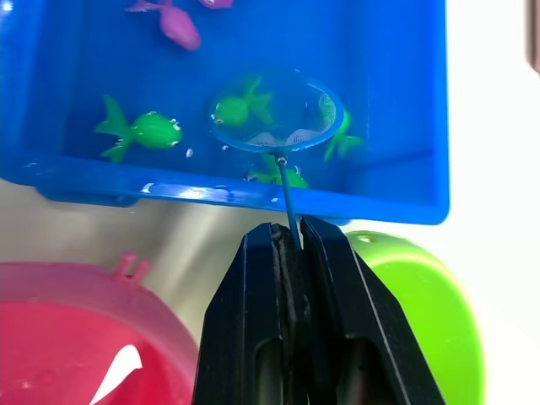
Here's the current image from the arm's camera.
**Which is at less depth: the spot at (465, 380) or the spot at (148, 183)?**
The spot at (148, 183).

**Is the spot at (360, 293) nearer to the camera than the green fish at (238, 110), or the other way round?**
The spot at (360, 293).

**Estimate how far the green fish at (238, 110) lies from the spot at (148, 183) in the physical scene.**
8.0 centimetres.

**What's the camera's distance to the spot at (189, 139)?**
17.8 centimetres.

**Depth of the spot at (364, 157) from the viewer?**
22.0 centimetres.

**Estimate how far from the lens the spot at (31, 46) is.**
9.9 centimetres.

